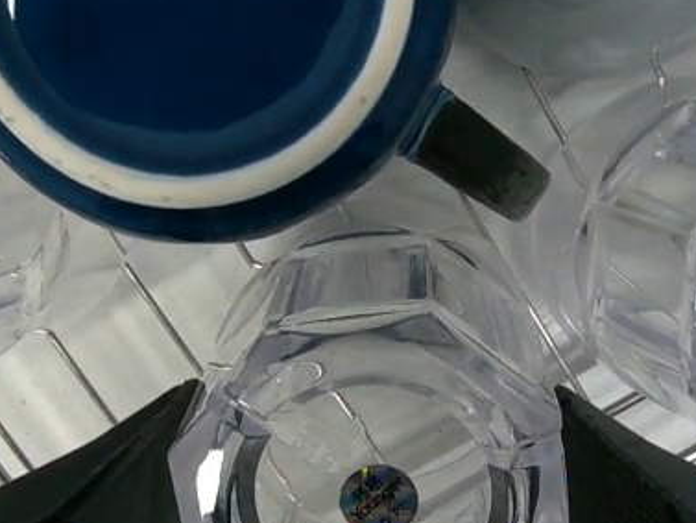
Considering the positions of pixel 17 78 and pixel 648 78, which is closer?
pixel 17 78

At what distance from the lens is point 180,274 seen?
0.229m

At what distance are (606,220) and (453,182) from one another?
0.133 ft

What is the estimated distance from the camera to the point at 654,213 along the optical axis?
0.436 ft

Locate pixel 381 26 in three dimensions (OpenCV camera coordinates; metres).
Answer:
(0.005, -0.034, 0.106)

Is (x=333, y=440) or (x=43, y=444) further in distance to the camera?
(x=43, y=444)

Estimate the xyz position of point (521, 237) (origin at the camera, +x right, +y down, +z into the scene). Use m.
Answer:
(0.053, -0.007, 0.220)

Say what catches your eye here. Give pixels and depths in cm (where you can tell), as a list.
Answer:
- dark blue mug (172,6): 10.9 cm
- upturned clear glass tumbler (375,486)

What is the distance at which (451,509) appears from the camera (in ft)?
0.398

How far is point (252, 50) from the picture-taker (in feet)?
0.359

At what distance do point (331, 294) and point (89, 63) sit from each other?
54 mm

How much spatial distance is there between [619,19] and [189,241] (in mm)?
89

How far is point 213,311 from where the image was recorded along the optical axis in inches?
9.07

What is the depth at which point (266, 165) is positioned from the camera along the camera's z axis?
0.110m

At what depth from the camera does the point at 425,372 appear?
118 mm

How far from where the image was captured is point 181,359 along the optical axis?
23.4 cm
